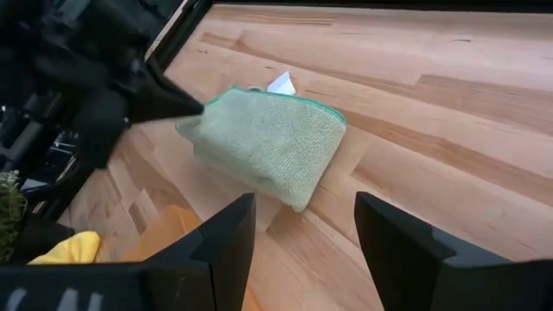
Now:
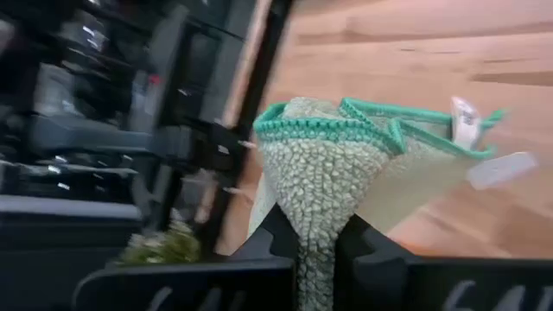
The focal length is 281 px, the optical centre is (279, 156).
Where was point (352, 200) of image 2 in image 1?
moved
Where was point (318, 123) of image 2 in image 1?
moved
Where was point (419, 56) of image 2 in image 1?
[274, 75]
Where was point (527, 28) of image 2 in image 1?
[335, 73]
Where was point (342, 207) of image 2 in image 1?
moved
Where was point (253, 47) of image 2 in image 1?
[166, 30]
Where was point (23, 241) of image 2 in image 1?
out of view
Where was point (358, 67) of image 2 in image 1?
[234, 72]
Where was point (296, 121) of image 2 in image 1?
moved
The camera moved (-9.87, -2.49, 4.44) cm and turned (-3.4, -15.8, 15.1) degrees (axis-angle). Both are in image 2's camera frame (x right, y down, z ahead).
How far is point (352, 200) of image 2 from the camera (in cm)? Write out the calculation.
Match in image 1: it moved, so can't triangulate
Estimated depth: about 8.0 cm
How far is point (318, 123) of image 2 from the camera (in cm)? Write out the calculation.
Match in image 1: it moved, so can't triangulate
Estimated depth: about 8.3 cm
